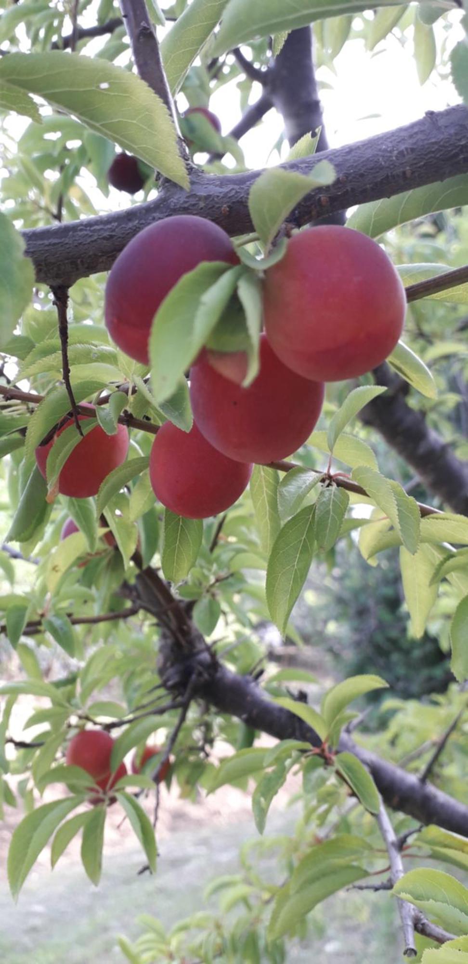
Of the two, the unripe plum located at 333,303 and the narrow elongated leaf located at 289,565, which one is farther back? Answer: narrow elongated leaf
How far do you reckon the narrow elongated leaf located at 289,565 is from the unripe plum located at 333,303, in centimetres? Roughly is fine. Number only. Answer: 15
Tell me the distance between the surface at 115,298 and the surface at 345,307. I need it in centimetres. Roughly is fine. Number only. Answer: 6
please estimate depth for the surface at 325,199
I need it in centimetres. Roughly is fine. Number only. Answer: 30
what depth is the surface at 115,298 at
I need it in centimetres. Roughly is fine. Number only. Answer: 27
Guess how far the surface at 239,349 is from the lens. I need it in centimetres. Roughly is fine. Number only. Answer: 25
